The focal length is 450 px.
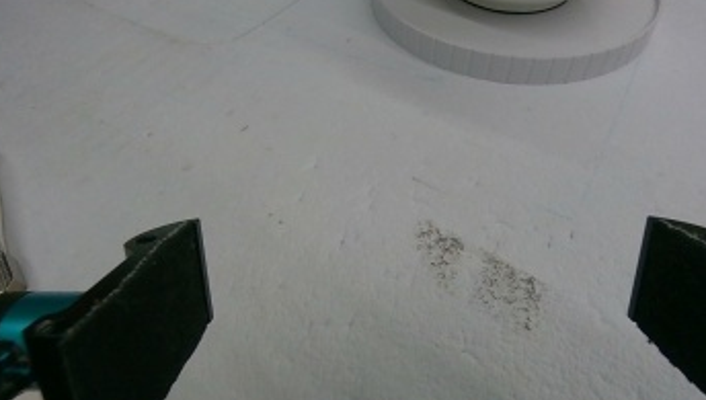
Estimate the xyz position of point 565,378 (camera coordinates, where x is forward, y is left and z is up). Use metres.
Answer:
(0.131, -0.065, -0.054)

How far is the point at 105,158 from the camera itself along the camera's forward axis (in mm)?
202

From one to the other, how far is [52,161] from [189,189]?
69mm

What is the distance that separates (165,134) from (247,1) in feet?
0.412

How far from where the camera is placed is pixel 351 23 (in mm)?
269

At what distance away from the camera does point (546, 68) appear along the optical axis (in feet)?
0.719

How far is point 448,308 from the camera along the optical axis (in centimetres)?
14.8

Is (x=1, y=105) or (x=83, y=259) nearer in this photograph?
(x=83, y=259)

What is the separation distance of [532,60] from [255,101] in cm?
13.8

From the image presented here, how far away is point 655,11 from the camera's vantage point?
0.795ft

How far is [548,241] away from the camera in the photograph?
163 millimetres

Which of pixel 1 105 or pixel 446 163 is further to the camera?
pixel 1 105

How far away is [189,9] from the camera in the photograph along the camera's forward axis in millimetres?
286

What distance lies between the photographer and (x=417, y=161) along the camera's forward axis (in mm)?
193

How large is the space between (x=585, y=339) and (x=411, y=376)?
2.28 inches

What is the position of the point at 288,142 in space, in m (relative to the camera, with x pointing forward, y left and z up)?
(0.204, 0.029, 0.026)

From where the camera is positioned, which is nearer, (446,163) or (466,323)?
(466,323)

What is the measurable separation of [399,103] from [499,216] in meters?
0.079

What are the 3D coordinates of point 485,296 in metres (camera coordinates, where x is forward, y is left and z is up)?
(0.150, -0.045, -0.033)

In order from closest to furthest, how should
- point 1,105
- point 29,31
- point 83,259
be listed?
point 83,259
point 1,105
point 29,31

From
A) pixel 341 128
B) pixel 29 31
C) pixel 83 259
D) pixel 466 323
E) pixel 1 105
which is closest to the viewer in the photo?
pixel 466 323

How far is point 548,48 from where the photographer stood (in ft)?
0.729

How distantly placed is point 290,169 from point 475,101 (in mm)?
96
